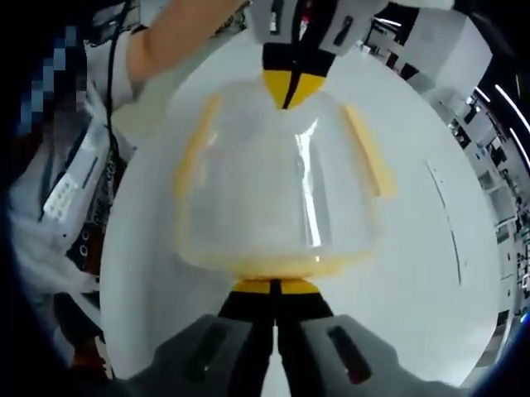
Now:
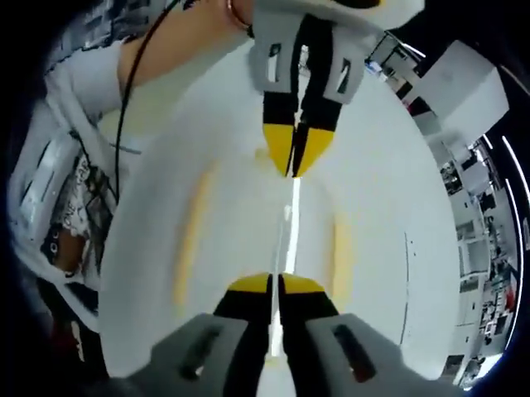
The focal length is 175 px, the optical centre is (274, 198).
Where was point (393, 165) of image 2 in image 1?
[393, 109]
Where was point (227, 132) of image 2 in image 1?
[229, 94]
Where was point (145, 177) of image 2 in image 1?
[157, 137]
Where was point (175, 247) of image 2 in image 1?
[189, 182]
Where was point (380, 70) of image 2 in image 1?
[364, 45]
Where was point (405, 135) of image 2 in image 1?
[398, 90]
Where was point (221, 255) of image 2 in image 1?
[239, 180]
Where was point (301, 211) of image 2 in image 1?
[314, 137]
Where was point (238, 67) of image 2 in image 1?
[228, 56]
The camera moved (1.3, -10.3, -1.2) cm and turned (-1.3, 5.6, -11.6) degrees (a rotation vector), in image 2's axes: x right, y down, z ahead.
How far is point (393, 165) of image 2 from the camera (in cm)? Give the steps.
Same point in image 1: (393, 109)
Lens distortion: too large to triangulate
Depth ≈ 42.0 cm
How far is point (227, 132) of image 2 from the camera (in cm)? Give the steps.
Same point in image 1: (229, 94)
Lens distortion: too large to triangulate
Depth ≈ 27.8 cm
